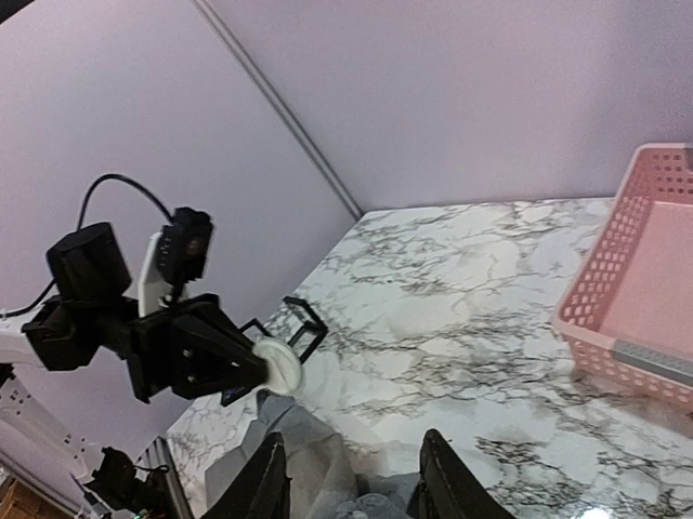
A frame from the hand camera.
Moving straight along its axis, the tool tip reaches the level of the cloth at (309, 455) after seven inches.
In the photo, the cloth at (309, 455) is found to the left of the gripper.
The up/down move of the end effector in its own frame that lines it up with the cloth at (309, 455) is ten inches down.
